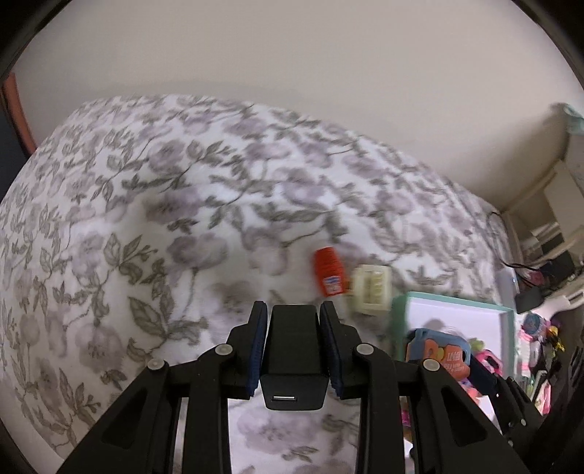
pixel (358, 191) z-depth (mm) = 308
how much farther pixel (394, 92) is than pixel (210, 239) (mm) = 75
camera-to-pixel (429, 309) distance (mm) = 246
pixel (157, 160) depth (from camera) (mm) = 273
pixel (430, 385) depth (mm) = 53
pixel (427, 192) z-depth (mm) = 351
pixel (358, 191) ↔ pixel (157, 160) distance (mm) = 304
